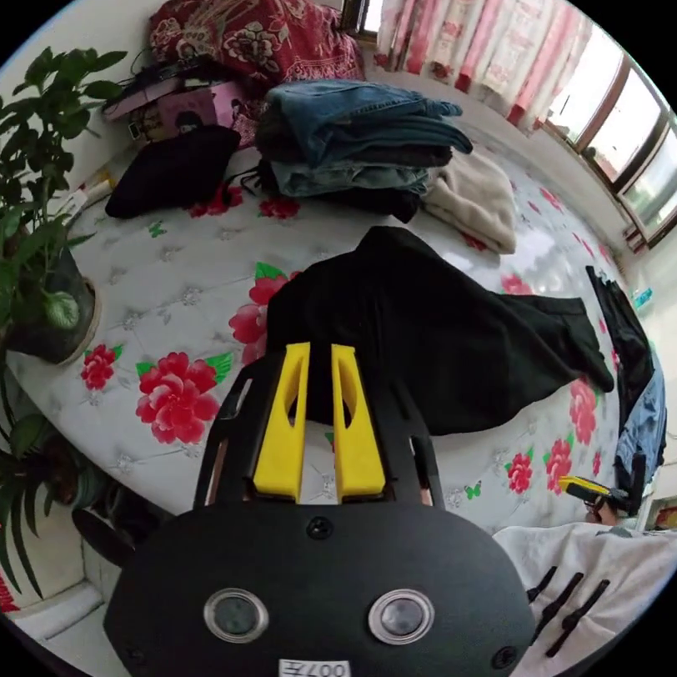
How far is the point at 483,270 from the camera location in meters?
0.468

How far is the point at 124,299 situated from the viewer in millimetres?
292

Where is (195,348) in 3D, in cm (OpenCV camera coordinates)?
(-20.0, 1.3, 29.0)

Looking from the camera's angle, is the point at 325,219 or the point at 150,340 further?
the point at 325,219

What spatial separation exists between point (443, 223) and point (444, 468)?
0.523m

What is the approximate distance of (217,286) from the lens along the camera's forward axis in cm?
33.0

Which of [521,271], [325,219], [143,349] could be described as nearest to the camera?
[143,349]

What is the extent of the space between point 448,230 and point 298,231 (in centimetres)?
35.4

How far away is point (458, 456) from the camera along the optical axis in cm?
30.5

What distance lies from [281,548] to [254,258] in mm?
389

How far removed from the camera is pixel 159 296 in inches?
12.06

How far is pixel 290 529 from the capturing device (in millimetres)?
44

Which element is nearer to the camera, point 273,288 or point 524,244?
point 273,288

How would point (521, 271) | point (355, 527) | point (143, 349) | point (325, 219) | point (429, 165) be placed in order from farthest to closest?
point (521, 271)
point (325, 219)
point (429, 165)
point (143, 349)
point (355, 527)

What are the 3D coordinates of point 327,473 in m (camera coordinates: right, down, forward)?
(-0.012, 0.169, 0.264)

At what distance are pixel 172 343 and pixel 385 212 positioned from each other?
44.5 cm

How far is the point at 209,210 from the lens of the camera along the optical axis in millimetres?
385

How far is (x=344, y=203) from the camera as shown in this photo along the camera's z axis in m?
0.440

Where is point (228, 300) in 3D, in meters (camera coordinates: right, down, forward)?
(-0.165, -0.058, 0.325)

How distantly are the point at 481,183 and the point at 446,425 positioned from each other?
0.582 m

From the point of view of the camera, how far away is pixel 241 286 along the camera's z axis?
33.7 centimetres

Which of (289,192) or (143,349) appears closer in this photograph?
(143,349)

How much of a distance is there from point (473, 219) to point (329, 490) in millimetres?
601
